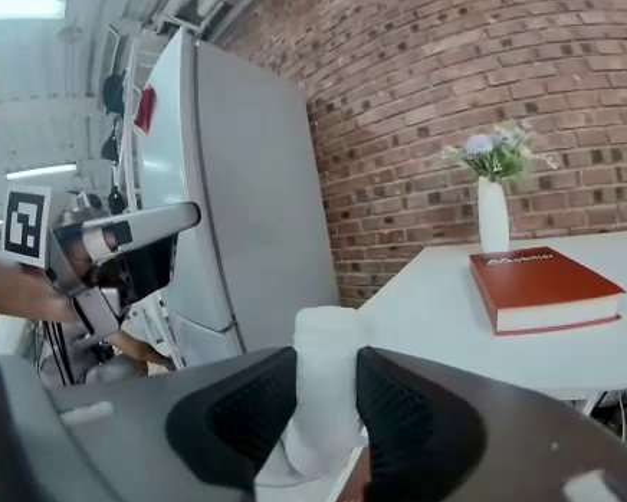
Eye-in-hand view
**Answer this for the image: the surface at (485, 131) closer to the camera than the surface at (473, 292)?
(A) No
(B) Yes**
A

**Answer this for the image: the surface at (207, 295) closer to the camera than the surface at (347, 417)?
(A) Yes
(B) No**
B

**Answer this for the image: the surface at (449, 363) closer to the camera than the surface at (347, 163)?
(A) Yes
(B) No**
A

